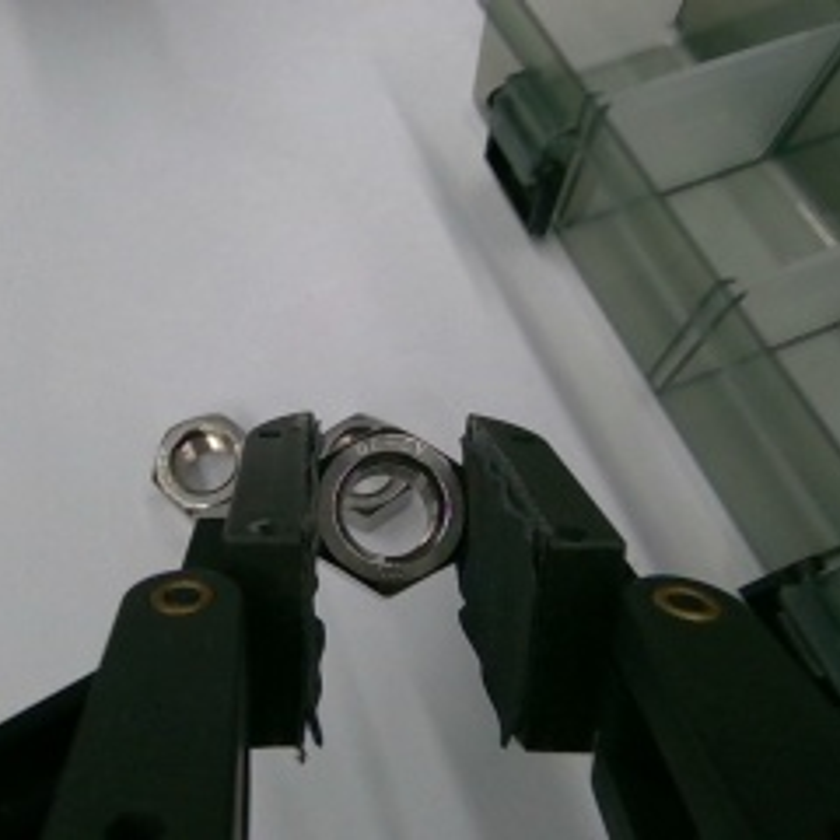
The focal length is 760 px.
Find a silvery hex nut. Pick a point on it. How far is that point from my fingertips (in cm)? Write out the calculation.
Where the fingertips would meet: pixel (374, 464), depth ~ 11.2 cm
Silvery hex nut: pixel (208, 432), depth ~ 16.6 cm
Ahead = object depth - fingertip depth = 16.6 - 11.2 = 5.4 cm
Right of the fingertips ~ -3.2 cm
Down from the fingertips ~ -0.4 cm
Distance = sqrt(ahead**2 + right**2 + down**2) = sqrt(5.4**2 + (-3.2)**2 + (-0.4)**2) = 6.3 cm
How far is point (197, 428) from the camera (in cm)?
16.5
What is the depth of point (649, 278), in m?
0.151
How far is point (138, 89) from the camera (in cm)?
21.8
